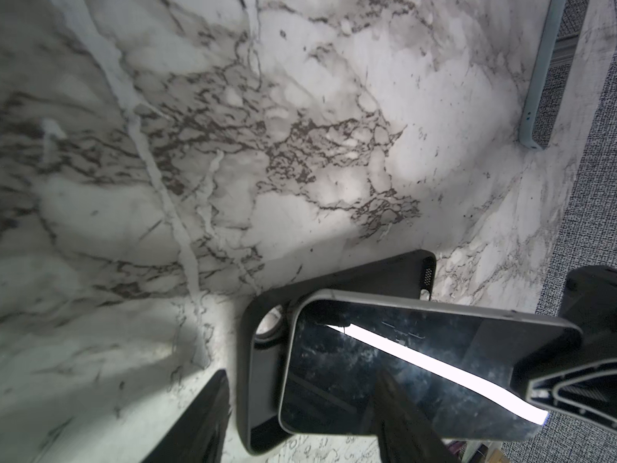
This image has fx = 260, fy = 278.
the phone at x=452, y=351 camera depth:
12.2 cm
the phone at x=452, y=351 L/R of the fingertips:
right
